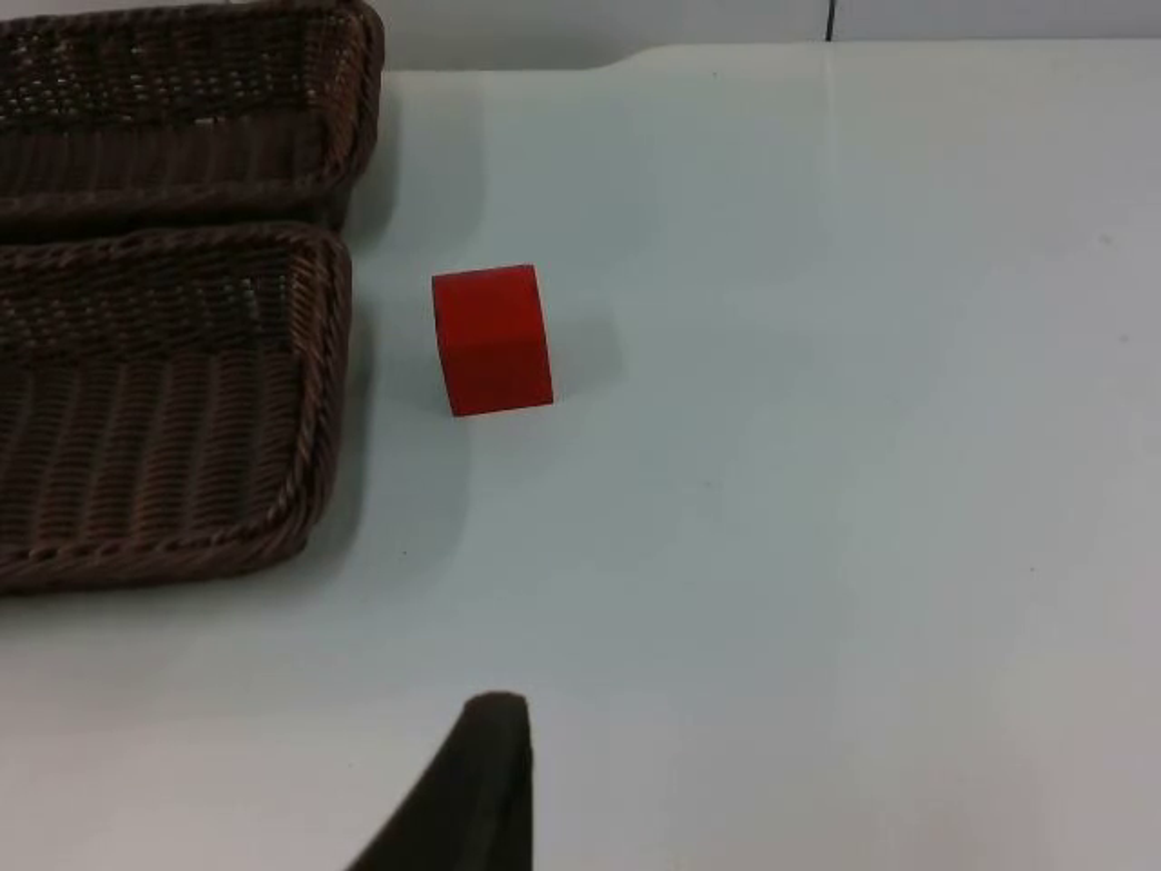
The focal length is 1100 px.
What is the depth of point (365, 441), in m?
0.523
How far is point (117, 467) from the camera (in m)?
0.501
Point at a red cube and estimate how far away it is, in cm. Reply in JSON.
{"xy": [490, 340], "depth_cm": 49.3}
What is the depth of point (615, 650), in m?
0.441
